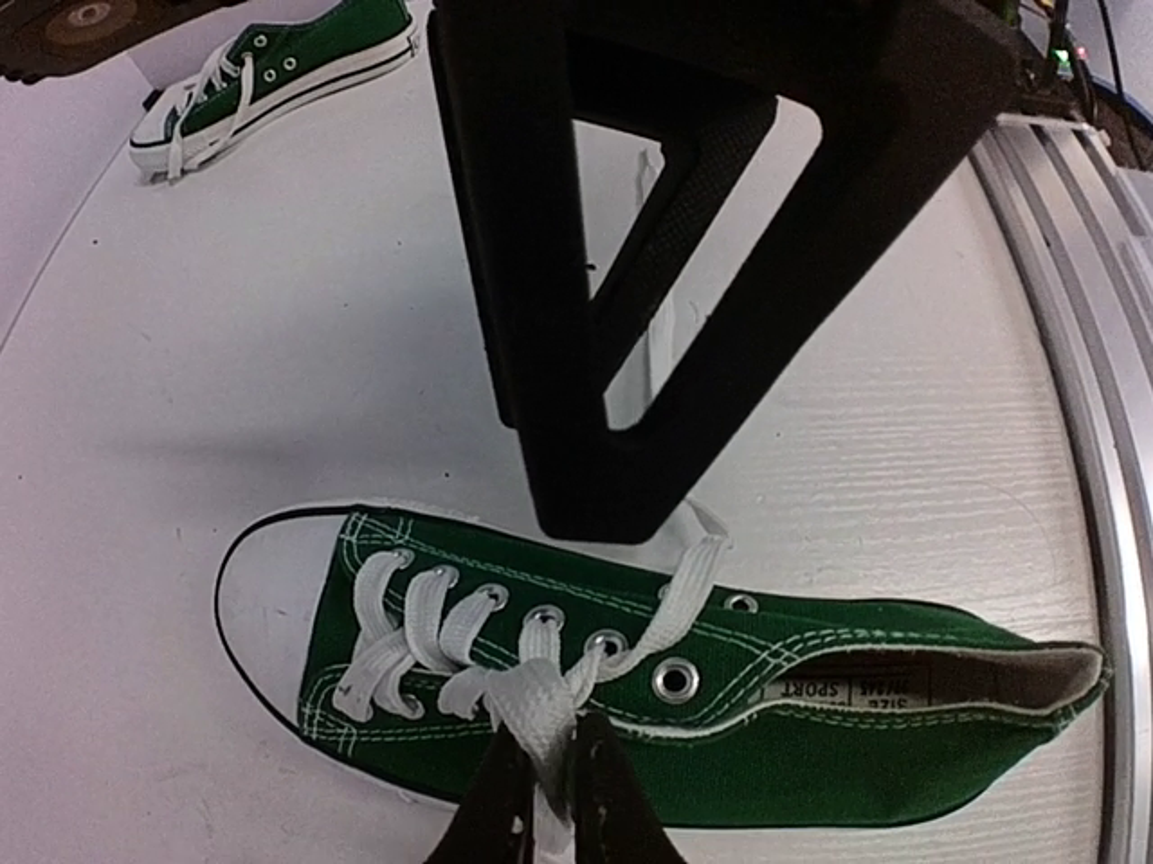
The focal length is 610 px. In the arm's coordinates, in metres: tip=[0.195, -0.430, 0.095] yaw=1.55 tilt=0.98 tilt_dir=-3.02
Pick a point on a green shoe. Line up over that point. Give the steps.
Green shoe: pixel (762, 710)
Going straight down, the gripper lands at: (625, 735)
Error right in the image ≈ 0.038 m
Error up in the image ≈ 0.004 m
Image right, in the arm's axes = (cos(yaw), sin(yaw)) = (cos(1.55), sin(1.55)) = (0.021, 1.000)
Image up, in the arm's axes = (-sin(yaw), cos(yaw)) = (-1.000, 0.021)
Move = error right × image right + error up × image up = 0.038 × (0.021, 1.000) + 0.004 × (-1.000, 0.021) = (-0.003, 0.038) m
New position = tip + move = (0.195, -0.430) + (-0.003, 0.038) = (0.192, -0.392) m
Length of the move = √((-0.003)² + 0.038²) = 0.038 m
Lined up before the move (within 0.02 m)? 0.038 ≥ 0.02, so no
